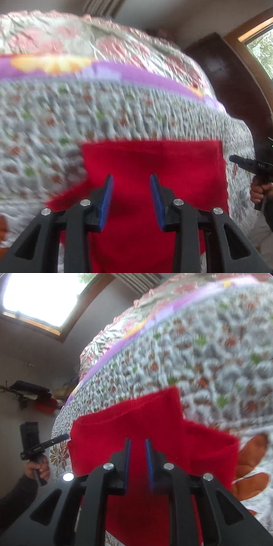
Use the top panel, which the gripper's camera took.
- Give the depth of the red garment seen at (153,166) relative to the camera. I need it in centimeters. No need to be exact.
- 20 centimeters.
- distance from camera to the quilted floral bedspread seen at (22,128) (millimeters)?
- 111 millimeters.
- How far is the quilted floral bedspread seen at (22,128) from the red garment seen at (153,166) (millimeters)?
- 183 millimeters.
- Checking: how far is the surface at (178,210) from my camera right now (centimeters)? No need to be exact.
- 7 centimeters.
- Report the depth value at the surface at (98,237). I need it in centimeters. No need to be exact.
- 13 centimeters.
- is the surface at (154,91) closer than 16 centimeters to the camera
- No.
